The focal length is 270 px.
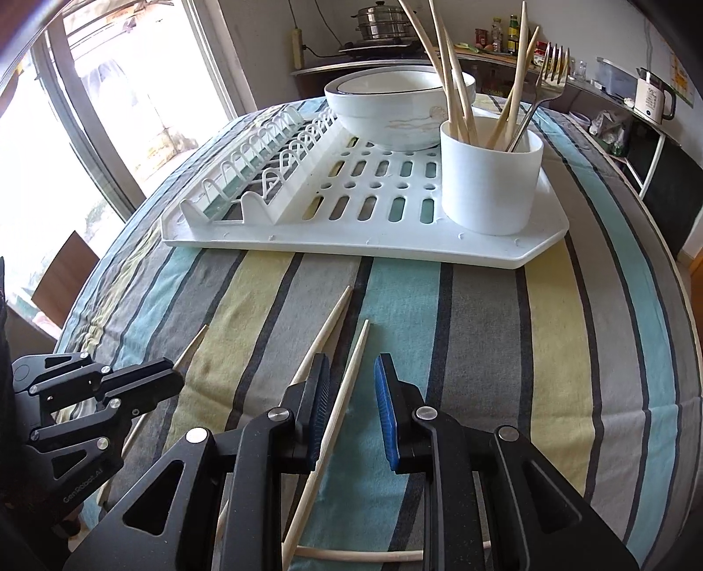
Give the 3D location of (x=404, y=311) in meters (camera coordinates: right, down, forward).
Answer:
(0.031, 0.010, 0.151)

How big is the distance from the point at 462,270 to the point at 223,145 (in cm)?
45.5

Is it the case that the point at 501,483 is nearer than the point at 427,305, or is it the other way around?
the point at 501,483

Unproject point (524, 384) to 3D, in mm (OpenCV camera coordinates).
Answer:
(91, 47, 114)

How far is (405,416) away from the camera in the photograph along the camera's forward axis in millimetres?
78

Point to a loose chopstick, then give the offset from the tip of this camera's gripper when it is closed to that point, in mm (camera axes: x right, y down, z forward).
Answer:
(351,374), offset (0, 3, 4)

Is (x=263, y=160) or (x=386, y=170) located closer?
(x=386, y=170)

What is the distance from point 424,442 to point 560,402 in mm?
96

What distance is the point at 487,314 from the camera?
14.0 centimetres

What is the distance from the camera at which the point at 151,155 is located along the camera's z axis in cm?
244.9

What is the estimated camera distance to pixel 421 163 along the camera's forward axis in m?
0.226

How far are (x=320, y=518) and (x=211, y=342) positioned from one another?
0.128m

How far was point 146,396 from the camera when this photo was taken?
0.112 metres

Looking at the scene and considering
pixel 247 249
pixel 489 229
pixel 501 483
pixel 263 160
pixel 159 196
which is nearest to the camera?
pixel 501 483

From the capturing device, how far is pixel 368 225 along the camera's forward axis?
0.182 meters

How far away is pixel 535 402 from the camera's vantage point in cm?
10.7

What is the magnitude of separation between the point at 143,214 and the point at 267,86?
3.257 feet

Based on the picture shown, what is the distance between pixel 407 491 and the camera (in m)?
0.098
